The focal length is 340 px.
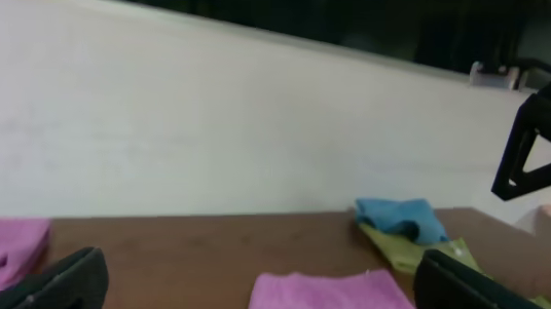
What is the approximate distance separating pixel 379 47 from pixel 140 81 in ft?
1.865

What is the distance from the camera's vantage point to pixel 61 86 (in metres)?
0.537

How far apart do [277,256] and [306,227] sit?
14.7 cm

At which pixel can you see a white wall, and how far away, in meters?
(184,116), 0.632 meters

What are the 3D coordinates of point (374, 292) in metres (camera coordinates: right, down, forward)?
(0.144, 0.201, 0.497)

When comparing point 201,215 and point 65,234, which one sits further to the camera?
point 201,215

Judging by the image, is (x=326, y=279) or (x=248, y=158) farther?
(x=248, y=158)

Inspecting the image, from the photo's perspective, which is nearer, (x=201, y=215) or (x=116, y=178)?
(x=116, y=178)

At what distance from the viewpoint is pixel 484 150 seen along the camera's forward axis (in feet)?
3.342

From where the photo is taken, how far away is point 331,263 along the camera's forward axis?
58.5 centimetres

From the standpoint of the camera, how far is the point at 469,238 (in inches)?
31.80

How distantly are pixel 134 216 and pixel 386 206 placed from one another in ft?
1.783

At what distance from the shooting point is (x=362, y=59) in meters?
0.763

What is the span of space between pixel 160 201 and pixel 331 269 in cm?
34.4

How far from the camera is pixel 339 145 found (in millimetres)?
792

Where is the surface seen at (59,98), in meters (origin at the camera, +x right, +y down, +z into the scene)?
(-0.366, -0.095, 0.540)

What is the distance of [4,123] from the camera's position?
20.30 inches

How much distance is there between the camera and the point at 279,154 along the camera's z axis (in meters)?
0.732
